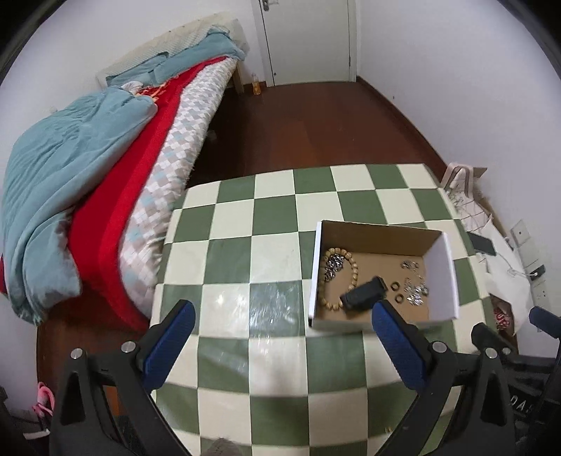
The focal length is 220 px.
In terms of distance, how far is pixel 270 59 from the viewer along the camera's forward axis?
1.528 m

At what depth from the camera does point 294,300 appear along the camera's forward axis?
28.7 centimetres

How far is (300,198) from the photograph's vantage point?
381 mm

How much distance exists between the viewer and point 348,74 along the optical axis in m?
1.679

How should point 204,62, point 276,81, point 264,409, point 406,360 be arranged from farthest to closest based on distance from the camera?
1. point 276,81
2. point 204,62
3. point 264,409
4. point 406,360

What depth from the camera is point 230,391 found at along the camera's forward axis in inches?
8.95

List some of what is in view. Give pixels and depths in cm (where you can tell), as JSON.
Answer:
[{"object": "black band", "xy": [365, 298]}, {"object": "bed", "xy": [105, 182], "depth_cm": 42.5}, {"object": "box", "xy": [452, 277], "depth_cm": 19.8}]

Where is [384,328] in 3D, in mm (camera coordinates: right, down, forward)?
(53, 47, 96)

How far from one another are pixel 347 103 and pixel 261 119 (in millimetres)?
727

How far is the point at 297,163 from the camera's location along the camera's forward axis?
109.3 centimetres

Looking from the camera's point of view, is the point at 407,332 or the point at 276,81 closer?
the point at 407,332

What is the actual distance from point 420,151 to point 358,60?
1.310 meters

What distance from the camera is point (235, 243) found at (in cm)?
34.6

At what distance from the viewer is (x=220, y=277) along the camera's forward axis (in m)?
0.317

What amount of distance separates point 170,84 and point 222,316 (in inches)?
55.80

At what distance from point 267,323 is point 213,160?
3.828 feet

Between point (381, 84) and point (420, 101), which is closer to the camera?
point (420, 101)

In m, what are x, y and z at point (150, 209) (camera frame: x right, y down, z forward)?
(-0.289, -0.062, 0.405)
